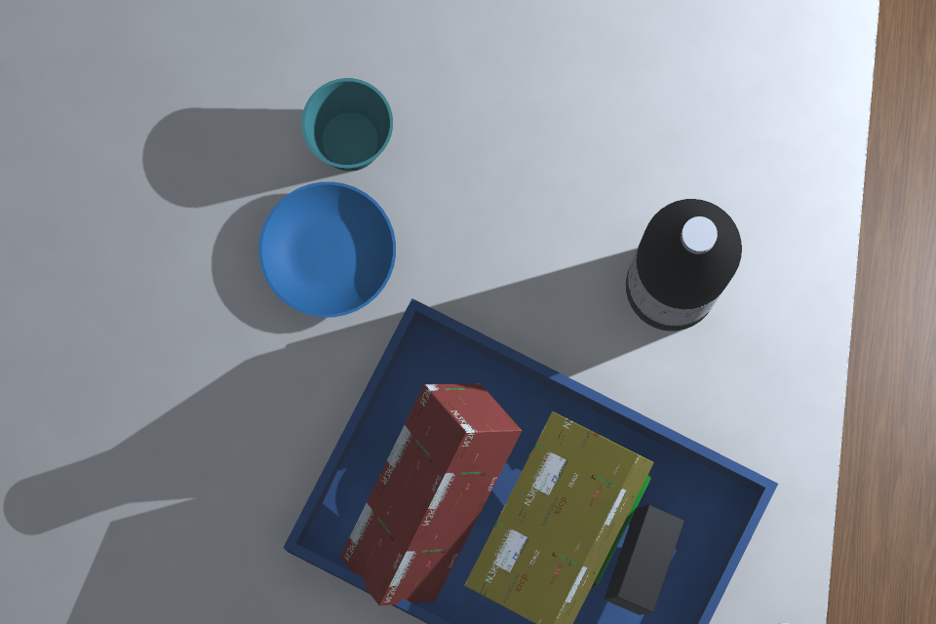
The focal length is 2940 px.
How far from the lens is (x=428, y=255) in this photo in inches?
110.74

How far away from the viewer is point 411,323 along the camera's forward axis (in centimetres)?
275.7

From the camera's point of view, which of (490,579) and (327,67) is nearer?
(490,579)

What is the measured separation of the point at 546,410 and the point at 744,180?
294 millimetres

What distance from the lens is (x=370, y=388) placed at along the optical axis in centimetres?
272.0

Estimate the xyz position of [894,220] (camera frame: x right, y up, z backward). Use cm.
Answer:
(50.4, 10.8, -347.2)

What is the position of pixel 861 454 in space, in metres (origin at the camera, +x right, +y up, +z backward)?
(0.460, -0.167, -3.435)

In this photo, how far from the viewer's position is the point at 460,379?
2794 millimetres

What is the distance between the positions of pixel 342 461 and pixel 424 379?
112 mm

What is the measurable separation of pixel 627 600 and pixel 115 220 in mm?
611

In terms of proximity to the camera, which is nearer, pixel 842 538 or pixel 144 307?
pixel 144 307

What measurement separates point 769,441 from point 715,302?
0.16 metres

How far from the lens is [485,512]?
2.78 m

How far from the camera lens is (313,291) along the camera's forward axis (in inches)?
110.29

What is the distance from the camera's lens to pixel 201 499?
278.0cm

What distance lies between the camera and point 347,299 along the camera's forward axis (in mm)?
2794

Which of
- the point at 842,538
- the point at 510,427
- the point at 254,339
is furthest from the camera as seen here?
the point at 842,538
